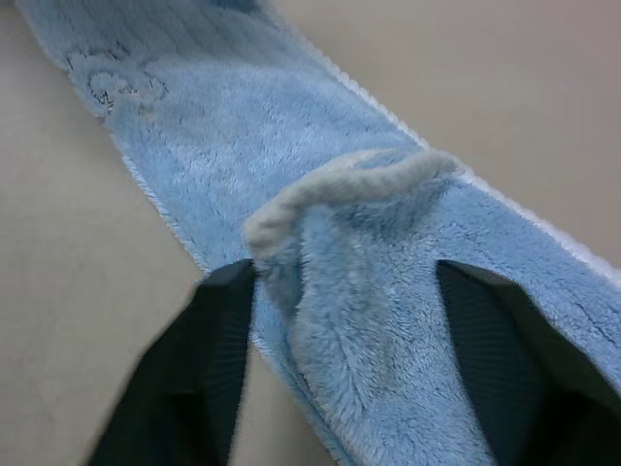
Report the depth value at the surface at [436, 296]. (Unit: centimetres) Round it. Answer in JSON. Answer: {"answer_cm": 11}
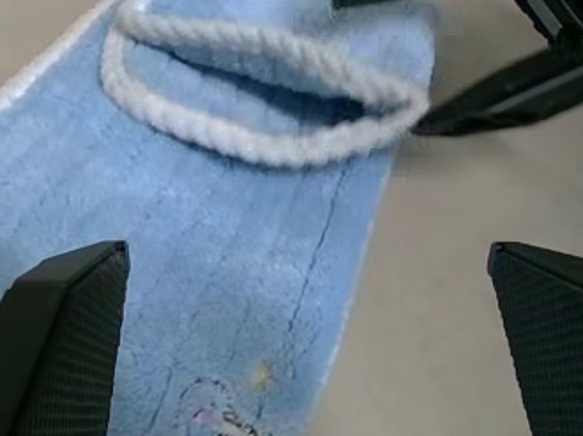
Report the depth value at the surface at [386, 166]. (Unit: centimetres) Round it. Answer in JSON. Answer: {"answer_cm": 25}
